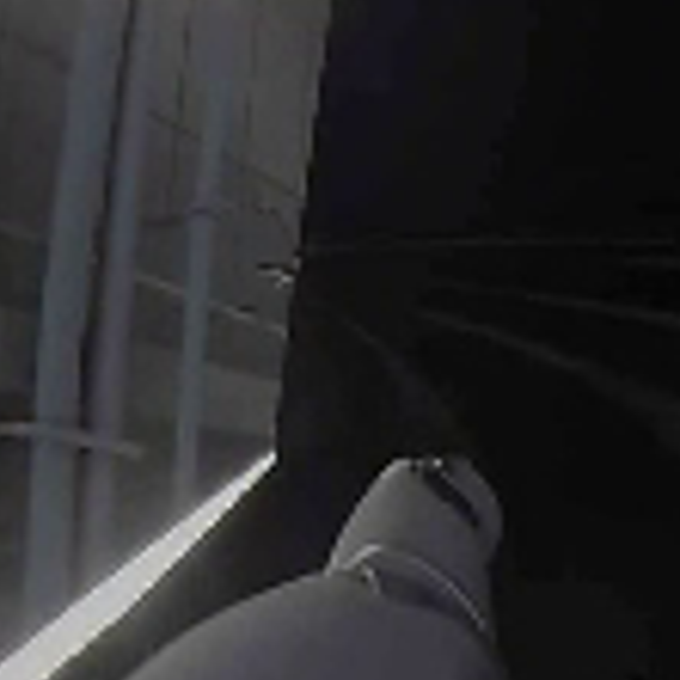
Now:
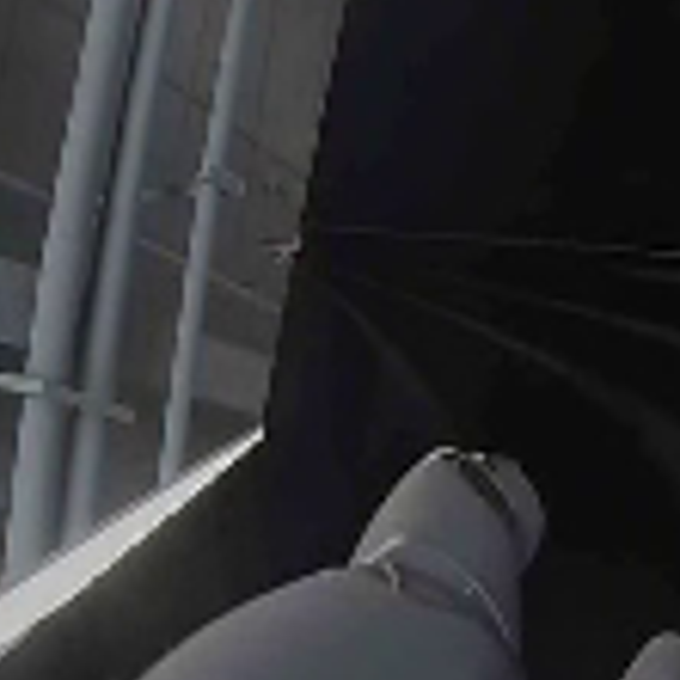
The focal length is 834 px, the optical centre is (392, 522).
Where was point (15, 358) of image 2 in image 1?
[21, 405]
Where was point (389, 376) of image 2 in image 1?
[400, 391]
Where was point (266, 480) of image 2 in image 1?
[278, 504]
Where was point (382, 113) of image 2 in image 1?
[375, 127]
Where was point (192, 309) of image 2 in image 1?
[195, 339]
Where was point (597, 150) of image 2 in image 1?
[592, 144]
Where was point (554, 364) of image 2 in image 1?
[564, 363]
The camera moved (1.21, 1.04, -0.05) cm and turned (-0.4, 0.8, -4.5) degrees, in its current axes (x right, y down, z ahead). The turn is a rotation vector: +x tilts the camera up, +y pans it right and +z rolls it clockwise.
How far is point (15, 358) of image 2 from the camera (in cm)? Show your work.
In image 1: (21, 405)
Lens distortion: too large to triangulate
Depth by eye ≈ 236.6 cm
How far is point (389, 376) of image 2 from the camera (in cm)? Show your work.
In image 1: (400, 391)
Lens distortion: too large to triangulate
Depth by eye ≈ 132.4 cm
